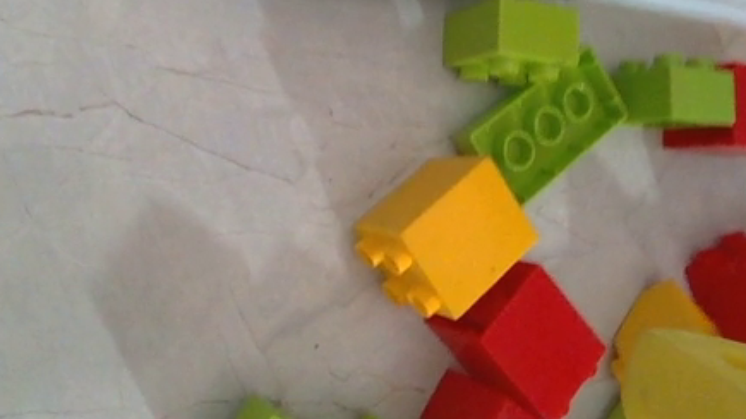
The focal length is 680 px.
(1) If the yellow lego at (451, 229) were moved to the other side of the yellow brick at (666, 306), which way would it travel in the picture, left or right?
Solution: Right.
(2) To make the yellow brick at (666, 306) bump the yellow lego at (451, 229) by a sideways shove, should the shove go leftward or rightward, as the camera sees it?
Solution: Leftward.
